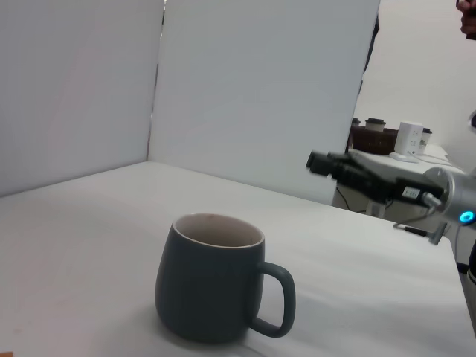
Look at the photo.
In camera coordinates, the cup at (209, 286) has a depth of 36cm.
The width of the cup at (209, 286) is 11cm.
